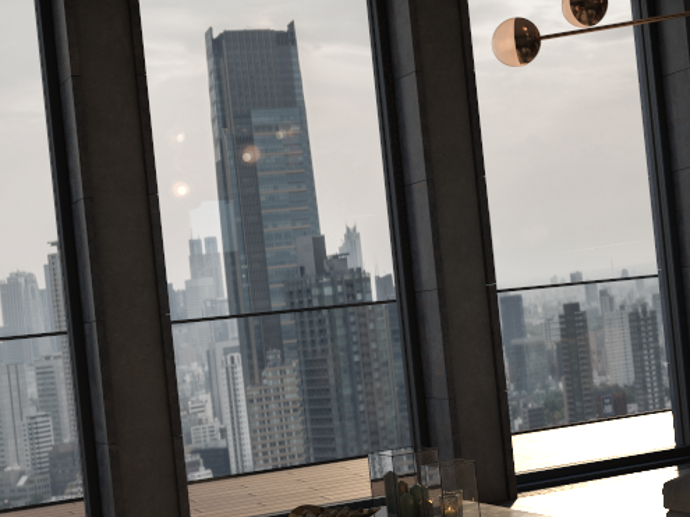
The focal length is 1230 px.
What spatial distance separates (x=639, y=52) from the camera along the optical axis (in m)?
7.87

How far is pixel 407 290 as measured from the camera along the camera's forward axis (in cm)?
696

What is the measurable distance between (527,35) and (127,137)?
7.18 ft

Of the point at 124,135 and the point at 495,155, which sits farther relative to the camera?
the point at 495,155

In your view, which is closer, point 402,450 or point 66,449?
point 402,450

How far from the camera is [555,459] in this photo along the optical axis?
735 centimetres

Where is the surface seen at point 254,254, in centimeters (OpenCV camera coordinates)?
(-49, -2, 662)

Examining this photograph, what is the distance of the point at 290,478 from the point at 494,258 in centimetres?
180

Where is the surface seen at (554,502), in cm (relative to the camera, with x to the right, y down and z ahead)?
(112, 131, 662)

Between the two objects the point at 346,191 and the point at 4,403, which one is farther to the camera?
the point at 346,191

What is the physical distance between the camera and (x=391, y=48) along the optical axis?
7034 millimetres

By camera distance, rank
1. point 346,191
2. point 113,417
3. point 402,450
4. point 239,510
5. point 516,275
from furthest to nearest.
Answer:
point 516,275, point 346,191, point 239,510, point 113,417, point 402,450

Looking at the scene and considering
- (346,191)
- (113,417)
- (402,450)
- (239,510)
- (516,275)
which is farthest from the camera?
(516,275)

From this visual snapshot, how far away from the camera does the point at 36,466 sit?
6.01 metres

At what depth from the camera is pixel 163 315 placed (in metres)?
6.06

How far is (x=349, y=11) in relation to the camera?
7.00m

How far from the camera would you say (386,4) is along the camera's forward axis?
23.1 feet

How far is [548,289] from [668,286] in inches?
35.4

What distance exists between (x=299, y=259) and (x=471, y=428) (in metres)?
1.33

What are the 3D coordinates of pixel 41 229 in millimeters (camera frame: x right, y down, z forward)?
(-1526, -147, 6127)

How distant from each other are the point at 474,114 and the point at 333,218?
976mm

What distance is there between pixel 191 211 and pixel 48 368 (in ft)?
3.68

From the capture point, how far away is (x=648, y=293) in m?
7.75
